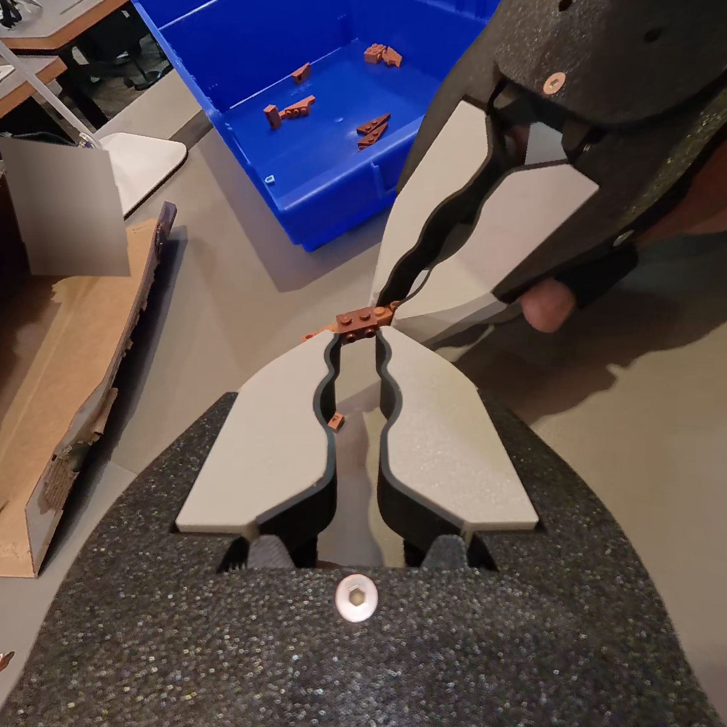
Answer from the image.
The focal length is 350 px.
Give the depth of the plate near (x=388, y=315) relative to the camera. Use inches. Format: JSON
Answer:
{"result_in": 5.9}
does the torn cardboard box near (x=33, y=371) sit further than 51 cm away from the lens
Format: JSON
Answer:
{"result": false}
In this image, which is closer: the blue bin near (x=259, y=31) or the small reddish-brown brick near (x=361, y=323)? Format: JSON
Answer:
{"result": "small reddish-brown brick"}
